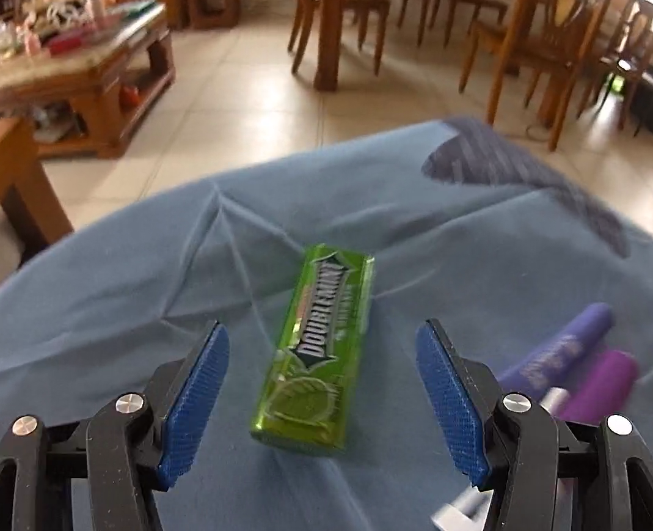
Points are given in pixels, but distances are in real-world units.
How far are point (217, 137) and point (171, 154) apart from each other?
20.9 centimetres

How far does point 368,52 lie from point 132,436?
2.487m

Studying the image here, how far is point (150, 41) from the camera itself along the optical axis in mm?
1424

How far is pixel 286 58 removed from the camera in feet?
6.498

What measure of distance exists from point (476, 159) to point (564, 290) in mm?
108

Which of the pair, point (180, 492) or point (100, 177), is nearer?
point (180, 492)

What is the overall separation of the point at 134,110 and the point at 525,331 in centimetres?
174.5

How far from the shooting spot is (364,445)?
0.124 metres

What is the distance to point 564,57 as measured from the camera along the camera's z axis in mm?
1274

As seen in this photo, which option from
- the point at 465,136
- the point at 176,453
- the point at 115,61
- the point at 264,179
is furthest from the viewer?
the point at 115,61

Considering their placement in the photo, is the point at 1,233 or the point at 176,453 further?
the point at 1,233

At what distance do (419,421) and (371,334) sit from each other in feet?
0.133

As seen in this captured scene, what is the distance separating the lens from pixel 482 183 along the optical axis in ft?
0.700

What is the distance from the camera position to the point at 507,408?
7.4 cm

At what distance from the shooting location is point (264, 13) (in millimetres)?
2585

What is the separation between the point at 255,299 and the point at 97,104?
1466mm

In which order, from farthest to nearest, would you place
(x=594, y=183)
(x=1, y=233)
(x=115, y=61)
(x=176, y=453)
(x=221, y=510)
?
(x=594, y=183) > (x=115, y=61) > (x=1, y=233) > (x=221, y=510) > (x=176, y=453)

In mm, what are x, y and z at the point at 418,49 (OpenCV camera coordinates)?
(641, -1456, 2219)

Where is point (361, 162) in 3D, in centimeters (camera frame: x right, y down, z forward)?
(2.1, -6.0, 21.6)

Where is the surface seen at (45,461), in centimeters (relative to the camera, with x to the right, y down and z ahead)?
(-5.8, 4.3, 5.5)

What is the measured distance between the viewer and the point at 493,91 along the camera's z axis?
56.17 inches

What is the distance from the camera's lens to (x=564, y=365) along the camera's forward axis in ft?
0.460

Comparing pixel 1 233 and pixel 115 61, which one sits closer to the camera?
pixel 1 233
